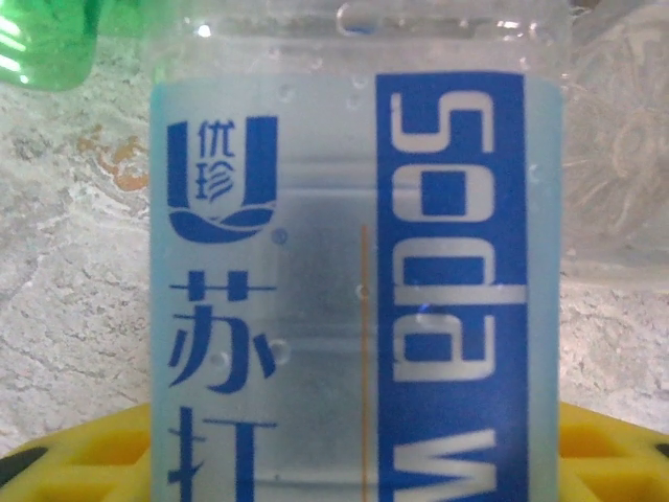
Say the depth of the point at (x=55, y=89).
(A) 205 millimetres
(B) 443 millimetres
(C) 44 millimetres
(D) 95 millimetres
D
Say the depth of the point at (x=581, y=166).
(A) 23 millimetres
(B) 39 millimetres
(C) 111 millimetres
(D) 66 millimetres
C
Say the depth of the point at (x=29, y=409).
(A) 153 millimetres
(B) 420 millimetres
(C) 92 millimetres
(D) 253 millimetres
C
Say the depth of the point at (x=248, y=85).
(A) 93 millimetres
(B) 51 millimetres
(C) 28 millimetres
B
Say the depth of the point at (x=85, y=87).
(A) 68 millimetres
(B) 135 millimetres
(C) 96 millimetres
C
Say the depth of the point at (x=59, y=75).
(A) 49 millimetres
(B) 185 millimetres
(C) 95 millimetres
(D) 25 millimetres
C
